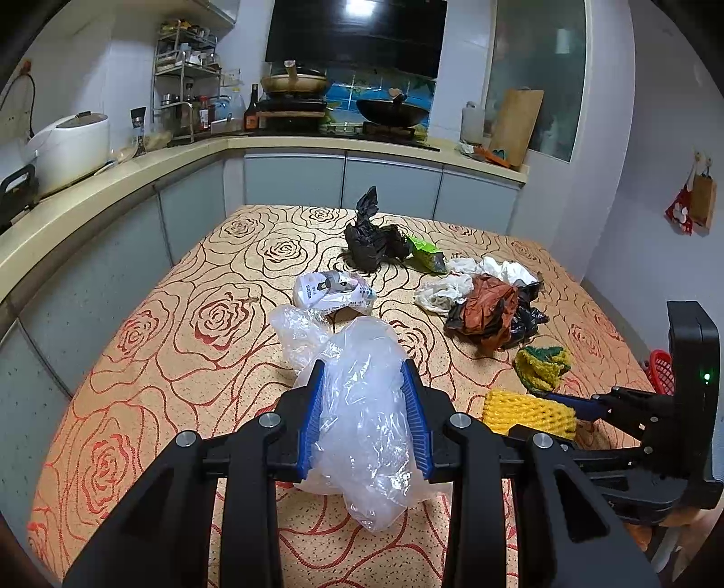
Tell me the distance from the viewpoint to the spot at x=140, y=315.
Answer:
0.228 m
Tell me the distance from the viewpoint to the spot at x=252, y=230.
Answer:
0.410 m
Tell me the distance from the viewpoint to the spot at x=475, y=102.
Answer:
1.184 m
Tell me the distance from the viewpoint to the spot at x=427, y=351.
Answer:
0.241 m
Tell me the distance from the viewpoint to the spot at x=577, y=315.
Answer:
0.320 m
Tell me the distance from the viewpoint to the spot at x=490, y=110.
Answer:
1.131 m
